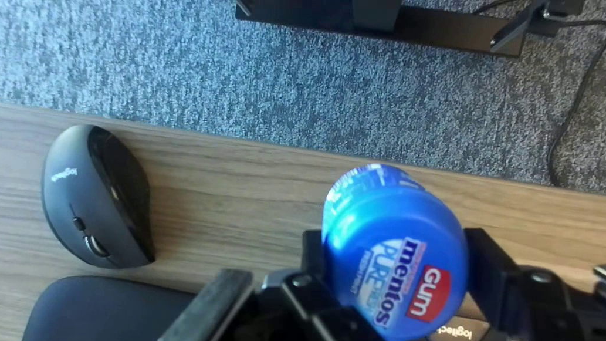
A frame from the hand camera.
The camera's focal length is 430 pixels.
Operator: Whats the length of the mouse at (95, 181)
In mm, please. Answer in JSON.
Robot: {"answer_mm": 99}
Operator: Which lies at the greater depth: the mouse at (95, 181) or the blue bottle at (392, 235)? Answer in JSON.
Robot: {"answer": "mouse"}
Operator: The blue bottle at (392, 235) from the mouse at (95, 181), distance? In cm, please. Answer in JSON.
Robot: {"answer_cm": 21.6}
